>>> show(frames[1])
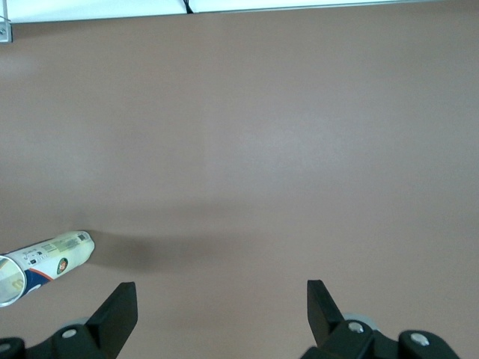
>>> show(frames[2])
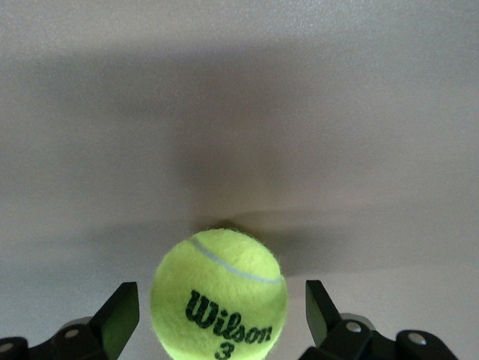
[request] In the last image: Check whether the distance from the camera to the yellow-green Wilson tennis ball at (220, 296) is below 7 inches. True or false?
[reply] true
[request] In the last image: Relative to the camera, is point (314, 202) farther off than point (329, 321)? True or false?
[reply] true
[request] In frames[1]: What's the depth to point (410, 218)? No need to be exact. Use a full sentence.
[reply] The distance from the camera to point (410, 218) comes out to 24 inches.
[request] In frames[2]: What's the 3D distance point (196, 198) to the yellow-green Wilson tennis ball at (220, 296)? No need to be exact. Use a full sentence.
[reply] The direct distance between point (196, 198) and the yellow-green Wilson tennis ball at (220, 296) works out to 2 inches.
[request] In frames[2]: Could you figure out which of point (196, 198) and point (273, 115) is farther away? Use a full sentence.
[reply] For point (196, 198) versus point (273, 115), the deeper object is point (196, 198).
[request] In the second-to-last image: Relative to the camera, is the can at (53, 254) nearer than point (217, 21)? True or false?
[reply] true
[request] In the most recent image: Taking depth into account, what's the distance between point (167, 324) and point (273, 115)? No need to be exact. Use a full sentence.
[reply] The Euclidean distance from point (167, 324) to point (273, 115) measures 4 inches.
